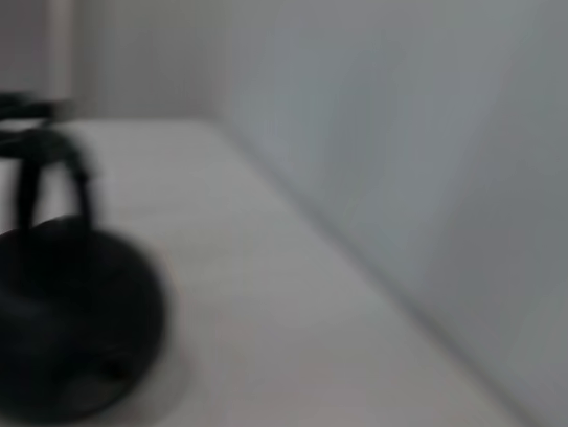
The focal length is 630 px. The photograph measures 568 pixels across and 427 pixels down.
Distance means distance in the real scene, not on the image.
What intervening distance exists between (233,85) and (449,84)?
357mm

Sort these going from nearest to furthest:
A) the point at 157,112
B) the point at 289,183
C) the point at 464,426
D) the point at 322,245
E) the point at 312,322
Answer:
the point at 464,426
the point at 312,322
the point at 322,245
the point at 289,183
the point at 157,112

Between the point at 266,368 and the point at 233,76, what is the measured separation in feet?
1.464

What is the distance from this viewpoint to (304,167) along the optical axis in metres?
0.658

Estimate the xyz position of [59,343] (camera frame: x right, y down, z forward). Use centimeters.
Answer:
(-10.8, 6.3, 31.2)

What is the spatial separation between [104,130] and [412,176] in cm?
35.8

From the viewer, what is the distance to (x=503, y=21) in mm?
426

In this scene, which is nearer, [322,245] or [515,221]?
[515,221]

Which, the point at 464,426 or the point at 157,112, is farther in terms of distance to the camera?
the point at 157,112

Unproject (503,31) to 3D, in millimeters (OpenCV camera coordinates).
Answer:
(149, -123, 427)

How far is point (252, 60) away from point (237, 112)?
2.72 inches

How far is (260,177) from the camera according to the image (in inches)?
26.05

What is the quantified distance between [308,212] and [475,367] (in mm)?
224

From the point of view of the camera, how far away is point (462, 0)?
1.497 feet

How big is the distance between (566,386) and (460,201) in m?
0.146

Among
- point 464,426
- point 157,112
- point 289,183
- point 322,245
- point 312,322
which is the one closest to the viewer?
point 464,426

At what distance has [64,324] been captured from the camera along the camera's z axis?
313 mm

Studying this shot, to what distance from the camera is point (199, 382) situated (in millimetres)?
398

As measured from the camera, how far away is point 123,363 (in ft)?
1.055

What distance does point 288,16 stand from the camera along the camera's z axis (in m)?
0.659

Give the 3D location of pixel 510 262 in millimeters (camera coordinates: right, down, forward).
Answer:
(158, 34, 438)

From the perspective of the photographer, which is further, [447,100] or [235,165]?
[235,165]

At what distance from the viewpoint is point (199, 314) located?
1.488 feet
